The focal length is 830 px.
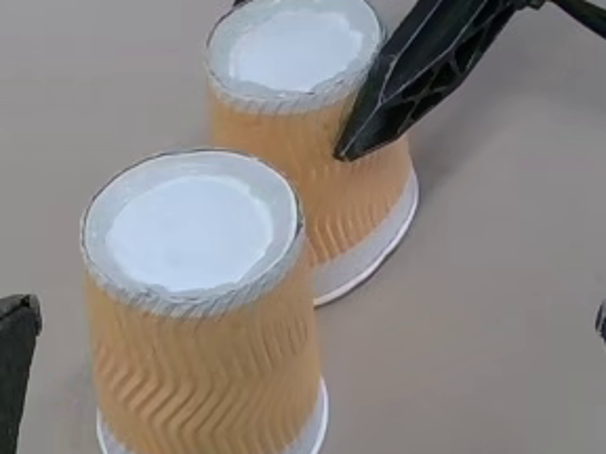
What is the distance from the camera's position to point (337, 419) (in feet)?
0.827

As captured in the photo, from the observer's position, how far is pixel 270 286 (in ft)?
0.634

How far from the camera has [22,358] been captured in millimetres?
94

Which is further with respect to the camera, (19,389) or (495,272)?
(495,272)

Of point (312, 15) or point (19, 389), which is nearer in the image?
point (19, 389)

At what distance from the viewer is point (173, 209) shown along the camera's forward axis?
20.2cm

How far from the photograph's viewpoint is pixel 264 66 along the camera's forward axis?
0.789 ft

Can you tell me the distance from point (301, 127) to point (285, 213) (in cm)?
4.4

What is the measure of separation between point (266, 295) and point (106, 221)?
43mm

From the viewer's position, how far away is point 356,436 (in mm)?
248

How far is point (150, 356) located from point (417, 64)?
116 millimetres

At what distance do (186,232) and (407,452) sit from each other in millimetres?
99

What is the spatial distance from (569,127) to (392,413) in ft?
0.509

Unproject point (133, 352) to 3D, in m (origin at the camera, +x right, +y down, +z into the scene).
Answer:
(-0.040, 0.030, 0.194)

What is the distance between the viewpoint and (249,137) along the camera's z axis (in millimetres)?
240

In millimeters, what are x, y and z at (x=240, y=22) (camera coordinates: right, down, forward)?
(-19, -61, 253)

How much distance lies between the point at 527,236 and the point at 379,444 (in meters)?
0.101

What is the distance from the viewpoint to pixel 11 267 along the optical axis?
293 millimetres

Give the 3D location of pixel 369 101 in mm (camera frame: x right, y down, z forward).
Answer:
(18, -35, 241)

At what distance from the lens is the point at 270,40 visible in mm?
247
